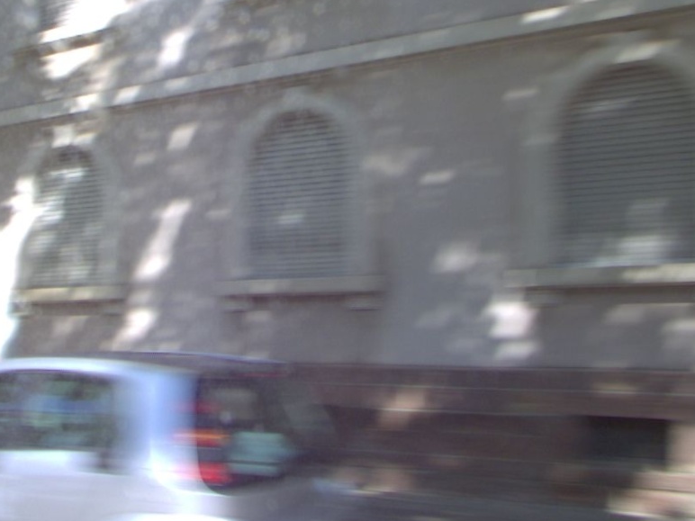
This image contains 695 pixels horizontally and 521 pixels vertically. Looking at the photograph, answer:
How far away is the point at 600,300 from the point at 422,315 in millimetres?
1535

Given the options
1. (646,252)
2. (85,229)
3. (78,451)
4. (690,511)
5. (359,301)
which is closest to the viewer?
(78,451)

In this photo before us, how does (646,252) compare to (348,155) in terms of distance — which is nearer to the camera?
(646,252)

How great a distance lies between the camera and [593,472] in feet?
25.4

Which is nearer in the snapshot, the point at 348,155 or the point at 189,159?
the point at 348,155

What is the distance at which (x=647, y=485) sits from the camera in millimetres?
7585

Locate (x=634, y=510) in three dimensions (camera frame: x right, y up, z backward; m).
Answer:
(2.31, -1.98, -7.61)

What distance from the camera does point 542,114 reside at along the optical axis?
26.9 ft

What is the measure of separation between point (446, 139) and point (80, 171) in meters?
4.46

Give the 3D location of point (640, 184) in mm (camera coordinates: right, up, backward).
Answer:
(2399, 588, -8025)

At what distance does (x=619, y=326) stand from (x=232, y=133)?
4.24 m

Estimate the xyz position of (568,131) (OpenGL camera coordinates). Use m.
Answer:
(1.87, 1.07, -8.28)

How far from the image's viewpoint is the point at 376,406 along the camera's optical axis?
8.53 m

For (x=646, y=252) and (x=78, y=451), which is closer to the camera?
(x=78, y=451)

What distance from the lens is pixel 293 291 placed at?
892 centimetres

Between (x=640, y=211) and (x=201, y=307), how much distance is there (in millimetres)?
4331

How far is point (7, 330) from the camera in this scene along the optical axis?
1049 cm

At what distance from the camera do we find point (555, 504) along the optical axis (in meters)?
7.83

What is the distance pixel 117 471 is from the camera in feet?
13.5

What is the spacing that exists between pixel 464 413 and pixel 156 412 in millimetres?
4533

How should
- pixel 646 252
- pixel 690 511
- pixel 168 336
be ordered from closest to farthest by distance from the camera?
pixel 690 511
pixel 646 252
pixel 168 336

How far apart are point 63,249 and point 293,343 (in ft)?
10.9

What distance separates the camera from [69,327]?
33.3 feet
